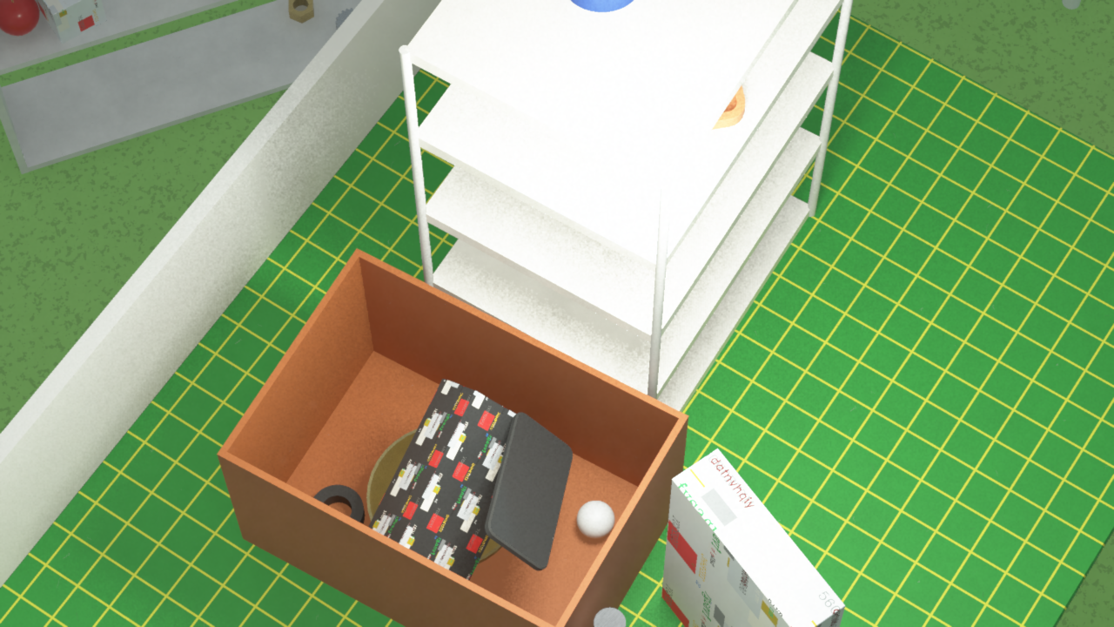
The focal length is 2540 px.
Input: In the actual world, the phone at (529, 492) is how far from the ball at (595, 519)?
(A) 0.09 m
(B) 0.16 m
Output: (B)
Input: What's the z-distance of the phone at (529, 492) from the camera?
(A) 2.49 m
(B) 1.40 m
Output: (A)
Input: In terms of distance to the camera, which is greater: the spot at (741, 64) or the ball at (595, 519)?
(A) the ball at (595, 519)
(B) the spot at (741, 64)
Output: (A)
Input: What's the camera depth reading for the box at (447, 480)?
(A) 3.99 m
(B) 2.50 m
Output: (B)
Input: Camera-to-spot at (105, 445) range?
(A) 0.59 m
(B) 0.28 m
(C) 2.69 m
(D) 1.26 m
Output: (C)
